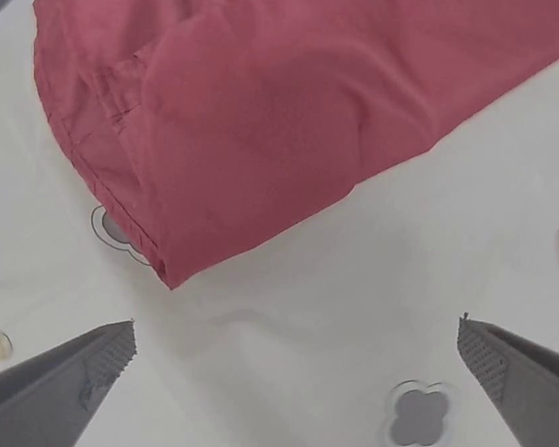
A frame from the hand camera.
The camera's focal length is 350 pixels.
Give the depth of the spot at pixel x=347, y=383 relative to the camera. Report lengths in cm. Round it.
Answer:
That's 17 cm.
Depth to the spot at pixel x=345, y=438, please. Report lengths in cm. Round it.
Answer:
Close to 17 cm.
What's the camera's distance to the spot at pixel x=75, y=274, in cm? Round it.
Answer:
It's about 16 cm away.
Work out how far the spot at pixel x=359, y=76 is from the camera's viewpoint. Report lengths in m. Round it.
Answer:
The camera is 0.17 m from the spot at pixel x=359, y=76.
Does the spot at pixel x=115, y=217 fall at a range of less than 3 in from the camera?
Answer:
no
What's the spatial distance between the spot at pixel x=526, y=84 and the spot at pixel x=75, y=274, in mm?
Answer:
Best guess: 291 mm.
